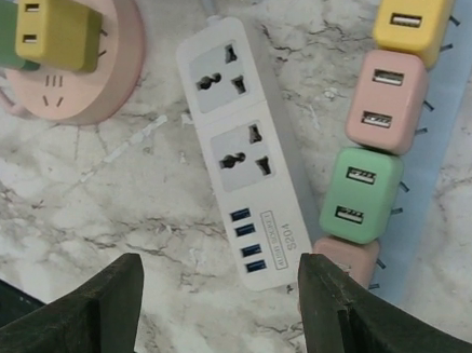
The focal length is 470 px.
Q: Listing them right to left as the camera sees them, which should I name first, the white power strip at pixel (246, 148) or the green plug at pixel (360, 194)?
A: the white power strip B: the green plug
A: B
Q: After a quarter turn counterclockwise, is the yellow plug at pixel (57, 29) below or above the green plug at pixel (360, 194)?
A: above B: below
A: B
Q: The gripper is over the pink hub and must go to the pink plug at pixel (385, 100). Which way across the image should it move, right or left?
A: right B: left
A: A
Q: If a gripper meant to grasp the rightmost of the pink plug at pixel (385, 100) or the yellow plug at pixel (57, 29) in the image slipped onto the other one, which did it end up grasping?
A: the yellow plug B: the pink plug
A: A
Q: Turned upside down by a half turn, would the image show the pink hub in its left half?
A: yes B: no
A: B
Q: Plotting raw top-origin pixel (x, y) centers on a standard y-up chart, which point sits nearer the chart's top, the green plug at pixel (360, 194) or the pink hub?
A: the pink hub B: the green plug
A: B
